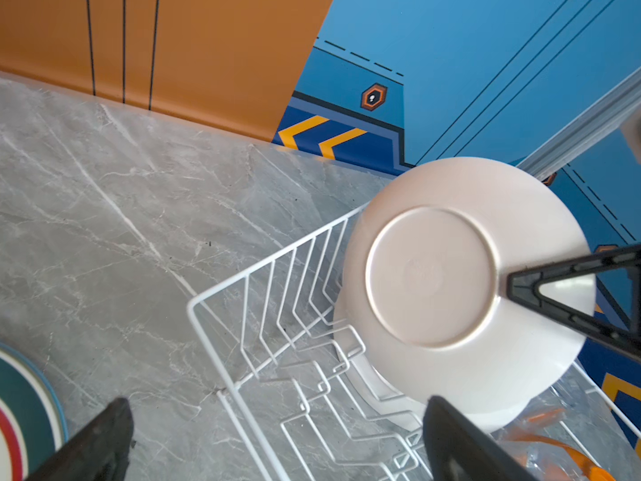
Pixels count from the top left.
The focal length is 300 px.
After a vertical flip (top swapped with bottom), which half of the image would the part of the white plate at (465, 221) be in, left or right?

right

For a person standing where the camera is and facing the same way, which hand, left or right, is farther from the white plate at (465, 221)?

left

